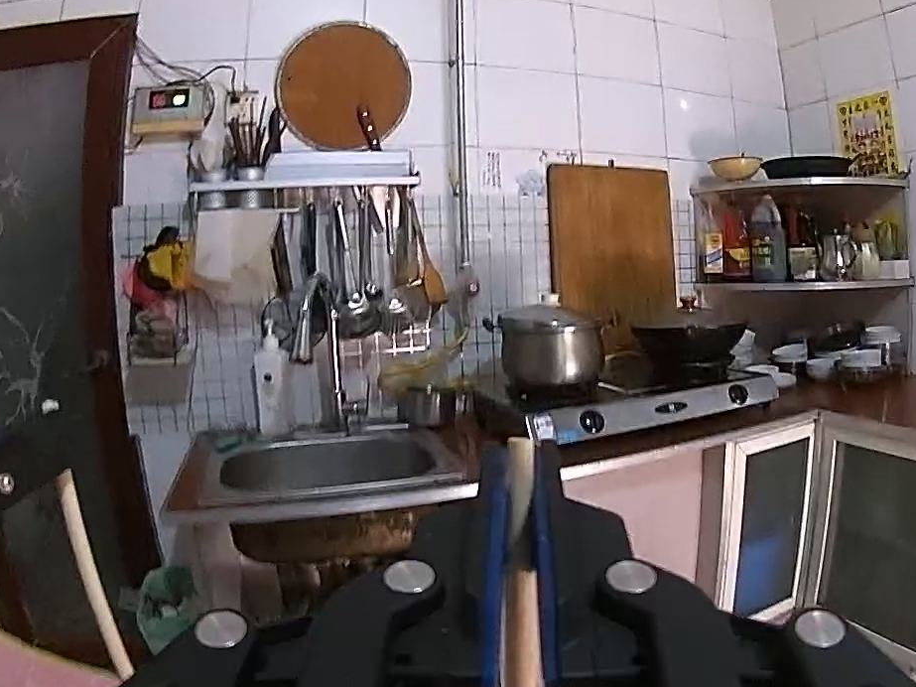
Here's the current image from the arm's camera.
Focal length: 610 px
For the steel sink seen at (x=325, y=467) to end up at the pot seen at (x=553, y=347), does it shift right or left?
right
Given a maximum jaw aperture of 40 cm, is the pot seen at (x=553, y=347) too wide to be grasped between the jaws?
No
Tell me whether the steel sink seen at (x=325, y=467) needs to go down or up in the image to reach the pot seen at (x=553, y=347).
up
